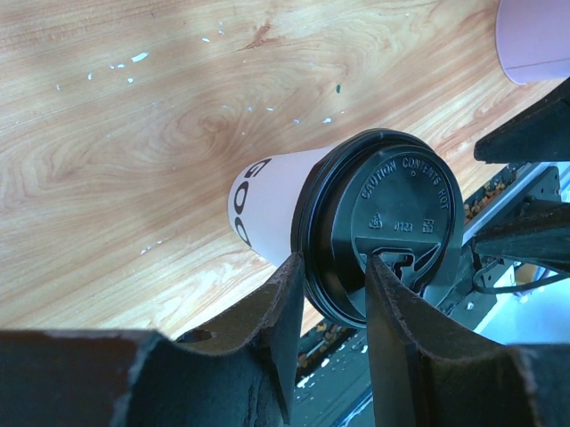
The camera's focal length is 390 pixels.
In this picture, how far from the camera is the black lid in cm? A rough figure will do.
Approximately 16 cm.
In this picture, how far from the camera is the cup at pixel 555,33 in cm? A rough figure will do.
Approximately 35 cm.
quick check: the cup at pixel 555,33 left or right of the tool tip
It's right for the cup at pixel 555,33.
